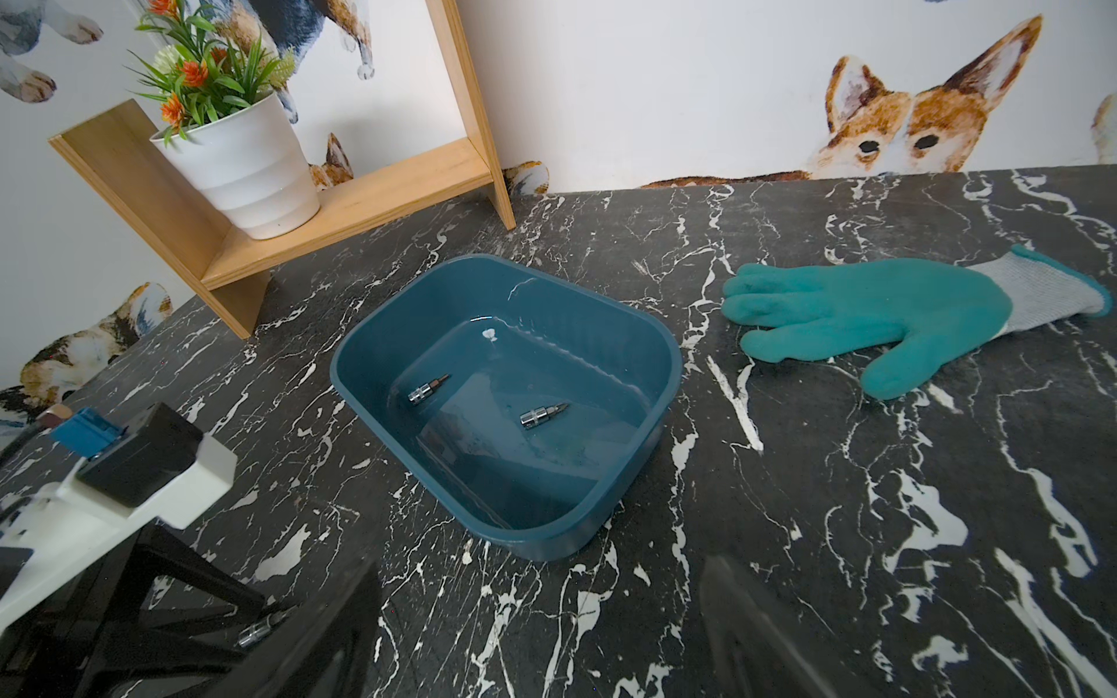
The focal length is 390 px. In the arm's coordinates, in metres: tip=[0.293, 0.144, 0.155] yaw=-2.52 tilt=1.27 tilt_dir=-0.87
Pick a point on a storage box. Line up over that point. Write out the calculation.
Storage box: pixel (531, 541)
Going straight down, the gripper lands at: (607, 682)
Error right in the picture ~ -0.024 m
Error up in the picture ~ 0.040 m
Picture right, in the arm's axes = (cos(yaw), sin(yaw)) = (cos(-2.52), sin(-2.52)) = (-0.813, -0.582)
Picture up, in the arm's axes = (-sin(yaw), cos(yaw)) = (0.582, -0.813)
Move = error right * picture right + error up * picture up = -0.024 * (-0.813, -0.582) + 0.040 * (0.582, -0.813) = (0.043, -0.019) m
Goal = tip + move = (0.293, 0.144) + (0.043, -0.019) = (0.336, 0.125) m
Distance to move = sqrt(0.043**2 + (-0.019)**2) = 0.047 m
Lined up before the move (within 0.02 m)? 0.047 >= 0.02, so no
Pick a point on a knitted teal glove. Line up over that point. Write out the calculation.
Knitted teal glove: pixel (876, 320)
Going straight down, the gripper lands at: (607, 682)
Error right in the picture ~ 0.210 m
Error up in the picture ~ 0.182 m
Picture right, in the arm's axes = (cos(yaw), sin(yaw)) = (cos(-2.52), sin(-2.52)) = (-0.813, -0.582)
Picture up, in the arm's axes = (-sin(yaw), cos(yaw)) = (0.582, -0.813)
Move = error right * picture right + error up * picture up = 0.210 * (-0.813, -0.582) + 0.182 * (0.582, -0.813) = (-0.065, -0.270) m
Goal = tip + move = (0.293, 0.144) + (-0.065, -0.270) = (0.228, -0.126) m
Distance to move = sqrt((-0.065)**2 + (-0.270)**2) = 0.278 m
Lined up before the move (within 0.02 m)? 0.278 >= 0.02, so no
